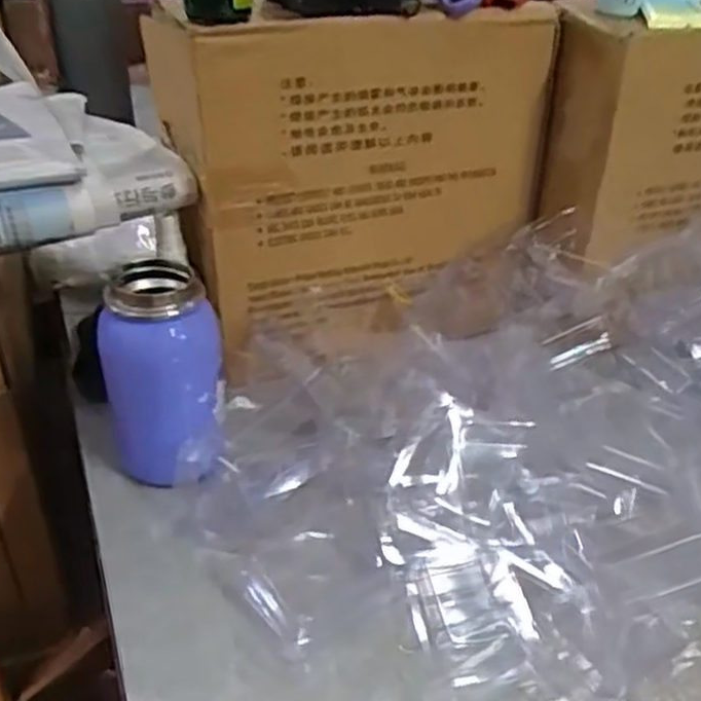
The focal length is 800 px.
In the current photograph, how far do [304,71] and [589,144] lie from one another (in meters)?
0.232

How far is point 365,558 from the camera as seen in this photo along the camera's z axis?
0.497 meters

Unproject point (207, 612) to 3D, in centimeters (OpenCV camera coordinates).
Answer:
(-8.3, 15.3, 46.7)

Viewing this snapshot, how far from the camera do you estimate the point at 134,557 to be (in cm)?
50.6

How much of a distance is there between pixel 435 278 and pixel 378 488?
9.33 inches

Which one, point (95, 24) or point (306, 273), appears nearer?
point (306, 273)

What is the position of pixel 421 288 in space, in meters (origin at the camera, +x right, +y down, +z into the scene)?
(0.062, -0.053, 0.689)

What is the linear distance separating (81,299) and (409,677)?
0.506 metres

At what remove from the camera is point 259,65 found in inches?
20.98

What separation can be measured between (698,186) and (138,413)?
0.490 meters

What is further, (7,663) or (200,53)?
(7,663)

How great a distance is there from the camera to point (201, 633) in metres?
0.454

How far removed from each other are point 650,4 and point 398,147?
22.7 cm

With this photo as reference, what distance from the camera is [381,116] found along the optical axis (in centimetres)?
59.8

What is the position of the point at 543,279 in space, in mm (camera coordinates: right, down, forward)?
(159, -59, 655)

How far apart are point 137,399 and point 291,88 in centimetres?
22.9

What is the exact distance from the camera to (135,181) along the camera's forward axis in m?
0.573

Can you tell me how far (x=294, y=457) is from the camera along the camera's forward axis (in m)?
0.553

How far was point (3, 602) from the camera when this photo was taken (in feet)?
2.569

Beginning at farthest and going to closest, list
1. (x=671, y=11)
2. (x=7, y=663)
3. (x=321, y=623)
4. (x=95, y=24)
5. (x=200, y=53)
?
1. (x=95, y=24)
2. (x=7, y=663)
3. (x=671, y=11)
4. (x=200, y=53)
5. (x=321, y=623)

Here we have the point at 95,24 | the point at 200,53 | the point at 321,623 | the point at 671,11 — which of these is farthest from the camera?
the point at 95,24

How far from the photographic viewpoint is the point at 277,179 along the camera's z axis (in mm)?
585

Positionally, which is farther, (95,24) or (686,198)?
(95,24)
